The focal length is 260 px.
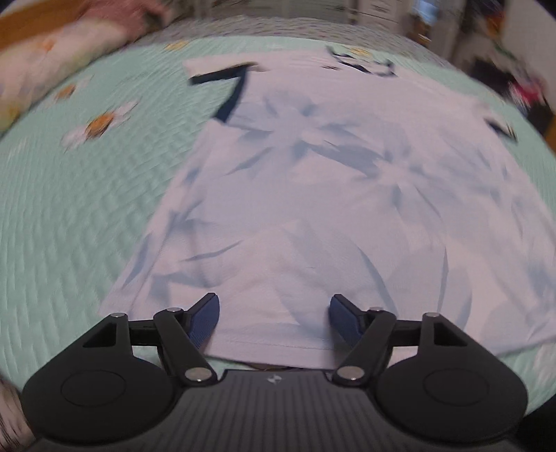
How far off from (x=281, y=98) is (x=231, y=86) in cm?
9.2

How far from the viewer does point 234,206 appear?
0.19 metres

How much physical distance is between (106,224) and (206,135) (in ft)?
0.46

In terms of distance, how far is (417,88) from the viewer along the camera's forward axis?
16.09 inches

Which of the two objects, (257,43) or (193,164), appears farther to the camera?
(257,43)

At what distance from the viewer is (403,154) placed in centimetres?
24.8

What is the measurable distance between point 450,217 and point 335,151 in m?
0.13

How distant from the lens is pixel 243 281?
154 millimetres

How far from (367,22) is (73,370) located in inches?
102.77

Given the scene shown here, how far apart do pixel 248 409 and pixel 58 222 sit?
24.8cm

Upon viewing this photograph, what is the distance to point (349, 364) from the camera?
0.215 feet

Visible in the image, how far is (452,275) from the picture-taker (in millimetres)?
160

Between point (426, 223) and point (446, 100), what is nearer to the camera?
point (426, 223)

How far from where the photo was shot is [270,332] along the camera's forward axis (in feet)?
0.44

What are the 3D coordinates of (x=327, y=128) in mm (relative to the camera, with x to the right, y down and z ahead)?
(59, -118, 269)

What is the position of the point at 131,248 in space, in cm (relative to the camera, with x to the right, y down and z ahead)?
(-10.7, 1.1, 17.1)

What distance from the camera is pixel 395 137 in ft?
0.88

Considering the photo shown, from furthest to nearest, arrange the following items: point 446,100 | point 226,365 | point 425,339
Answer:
point 446,100
point 226,365
point 425,339

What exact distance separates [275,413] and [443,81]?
2.560 ft

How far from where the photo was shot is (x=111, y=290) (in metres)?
0.15

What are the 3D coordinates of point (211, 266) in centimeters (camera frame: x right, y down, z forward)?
(-4.0, 2.1, 15.9)

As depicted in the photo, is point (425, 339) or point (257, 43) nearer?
point (425, 339)

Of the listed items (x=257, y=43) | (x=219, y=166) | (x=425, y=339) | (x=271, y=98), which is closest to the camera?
(x=425, y=339)
